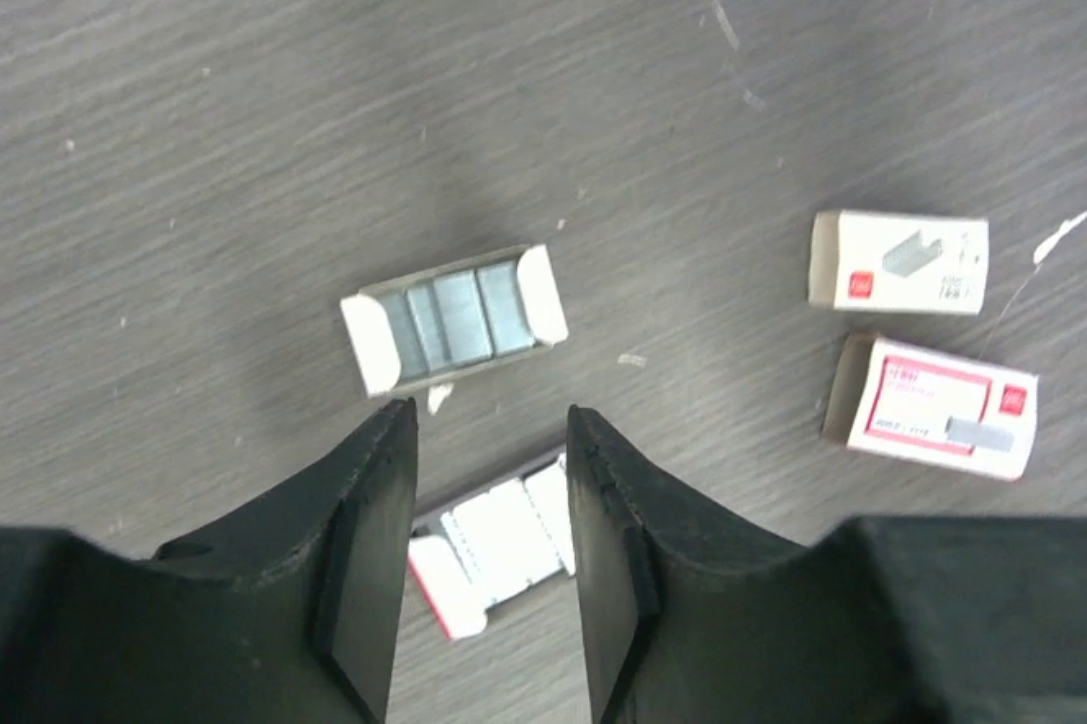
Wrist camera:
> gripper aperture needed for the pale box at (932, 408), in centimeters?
Side to side, the width of the pale box at (932, 408) is about 3.7cm.
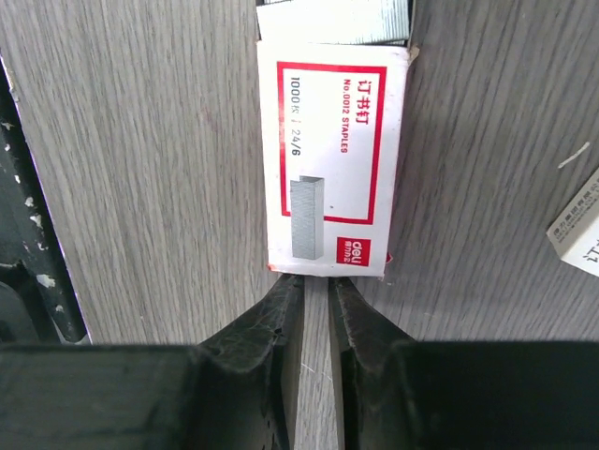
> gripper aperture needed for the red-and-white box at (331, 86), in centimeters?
Side to side, the width of the red-and-white box at (331, 86) is about 3.6cm.
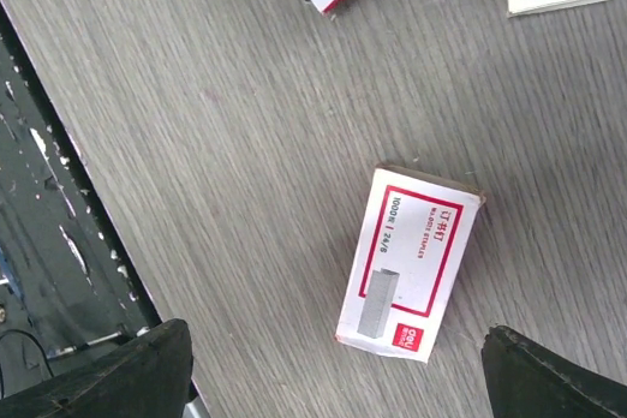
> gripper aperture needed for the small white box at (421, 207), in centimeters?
Side to side, the width of the small white box at (421, 207) is about 3.5cm.
